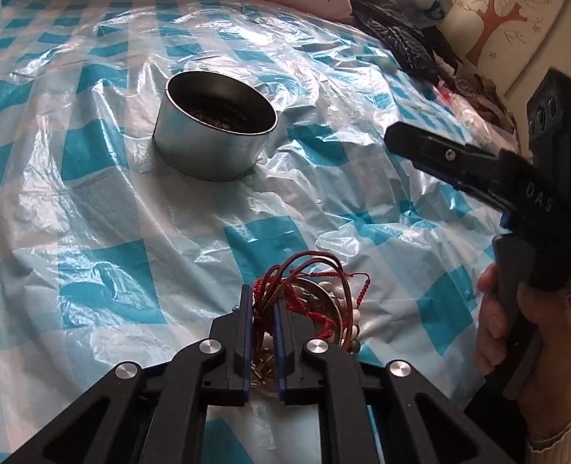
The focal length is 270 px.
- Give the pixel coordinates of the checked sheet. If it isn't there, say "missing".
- x=62, y=212
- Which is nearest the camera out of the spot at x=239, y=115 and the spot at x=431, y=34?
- the spot at x=239, y=115
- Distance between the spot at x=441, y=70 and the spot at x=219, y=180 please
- ~1.349 metres
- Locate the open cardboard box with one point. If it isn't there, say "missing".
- missing
